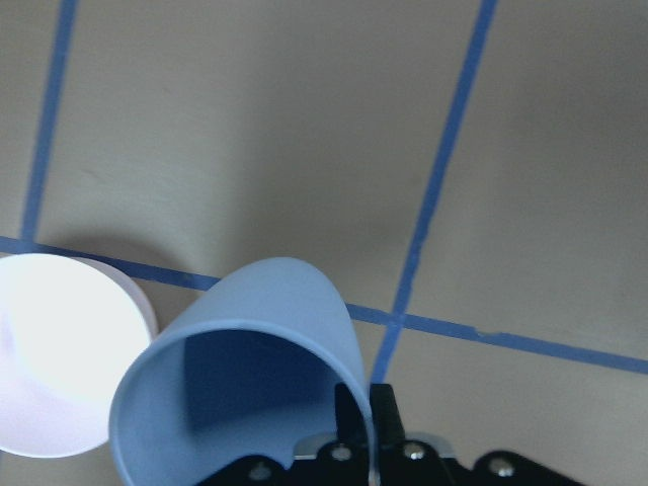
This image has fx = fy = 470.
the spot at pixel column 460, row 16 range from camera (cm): 28
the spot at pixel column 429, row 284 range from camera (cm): 31
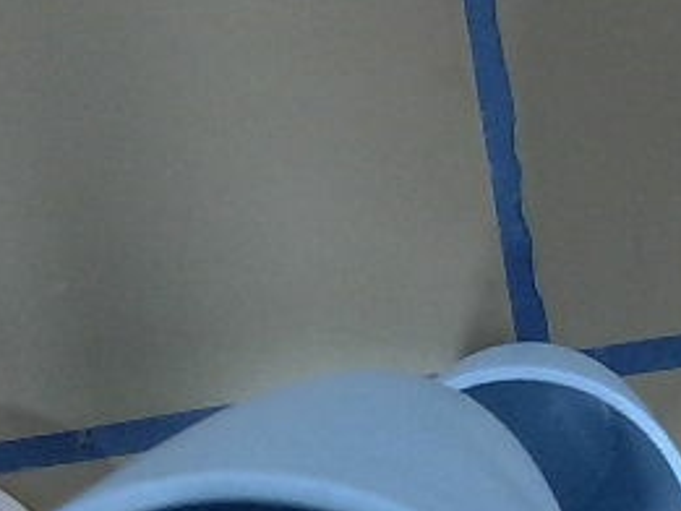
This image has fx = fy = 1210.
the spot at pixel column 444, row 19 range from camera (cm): 35
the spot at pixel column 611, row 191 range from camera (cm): 35
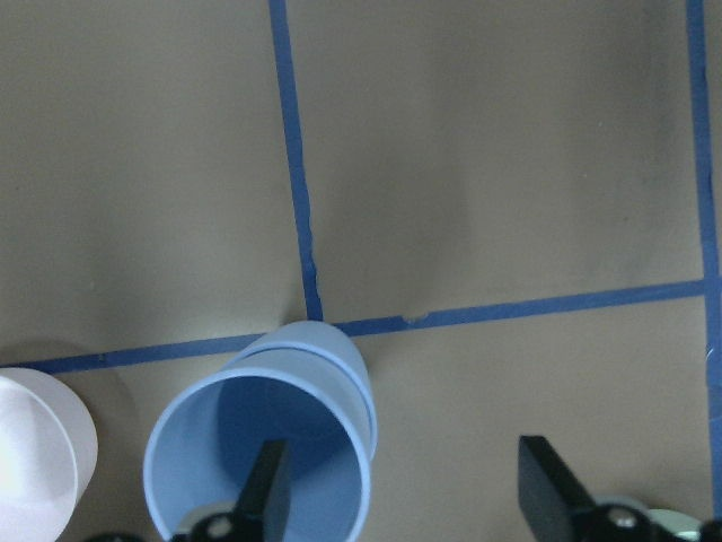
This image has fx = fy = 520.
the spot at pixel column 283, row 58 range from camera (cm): 31
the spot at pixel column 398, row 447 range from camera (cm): 34
